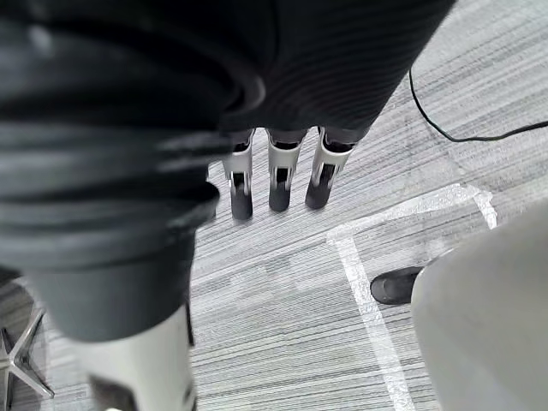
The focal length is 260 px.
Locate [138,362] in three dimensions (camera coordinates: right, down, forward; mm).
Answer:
(-33, 37, 65)

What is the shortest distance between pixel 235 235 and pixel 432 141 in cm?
49.4

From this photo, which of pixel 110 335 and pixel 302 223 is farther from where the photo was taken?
pixel 302 223

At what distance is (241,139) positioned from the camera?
0.316ft

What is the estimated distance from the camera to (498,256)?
0.119m

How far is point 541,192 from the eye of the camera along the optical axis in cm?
43.8

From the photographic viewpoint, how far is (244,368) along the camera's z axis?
63.5cm

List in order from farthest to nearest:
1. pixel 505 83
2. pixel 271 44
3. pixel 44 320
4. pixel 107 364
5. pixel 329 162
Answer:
1. pixel 44 320
2. pixel 505 83
3. pixel 329 162
4. pixel 107 364
5. pixel 271 44

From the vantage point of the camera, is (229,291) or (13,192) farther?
(229,291)

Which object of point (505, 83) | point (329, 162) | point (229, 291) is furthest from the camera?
point (229, 291)

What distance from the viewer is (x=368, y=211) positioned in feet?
1.815

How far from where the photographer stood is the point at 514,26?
0.474 meters

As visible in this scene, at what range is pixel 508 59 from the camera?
47.4cm

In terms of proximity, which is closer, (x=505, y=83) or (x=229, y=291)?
(x=505, y=83)

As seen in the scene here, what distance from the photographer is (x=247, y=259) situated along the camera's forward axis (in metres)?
0.667

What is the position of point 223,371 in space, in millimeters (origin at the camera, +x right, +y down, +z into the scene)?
(-113, 397, 659)

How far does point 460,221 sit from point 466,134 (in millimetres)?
167

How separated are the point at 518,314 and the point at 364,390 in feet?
1.606

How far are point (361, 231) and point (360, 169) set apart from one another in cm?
13.8

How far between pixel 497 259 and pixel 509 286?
25 millimetres

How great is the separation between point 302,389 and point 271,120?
2.145ft

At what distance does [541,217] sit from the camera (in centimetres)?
10.8

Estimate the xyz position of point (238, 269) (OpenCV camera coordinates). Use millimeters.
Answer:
(-76, 140, 675)
